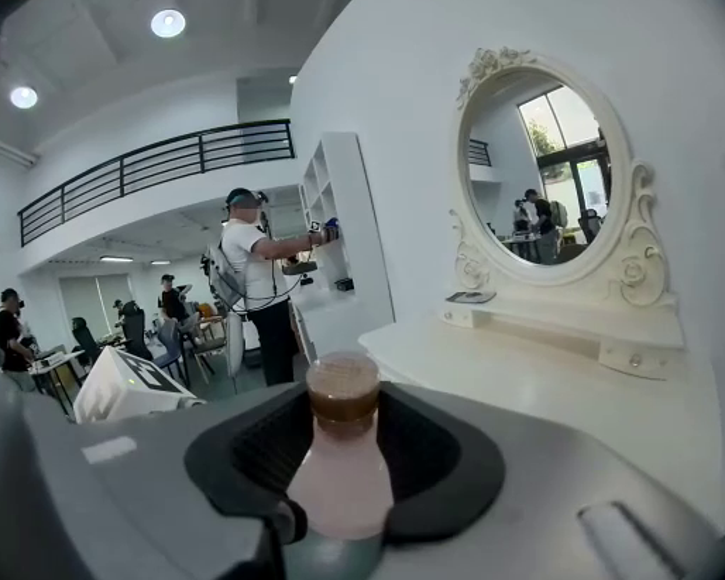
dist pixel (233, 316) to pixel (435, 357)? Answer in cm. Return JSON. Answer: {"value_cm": 124.6}
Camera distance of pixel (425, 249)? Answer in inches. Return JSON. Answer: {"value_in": 40.1}
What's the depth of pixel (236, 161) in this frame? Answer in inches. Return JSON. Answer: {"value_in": 113.5}
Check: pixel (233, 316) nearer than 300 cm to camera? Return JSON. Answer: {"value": true}
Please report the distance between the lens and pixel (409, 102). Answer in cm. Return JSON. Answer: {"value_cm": 77.0}
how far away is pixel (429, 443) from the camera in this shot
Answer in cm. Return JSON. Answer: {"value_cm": 6.7}
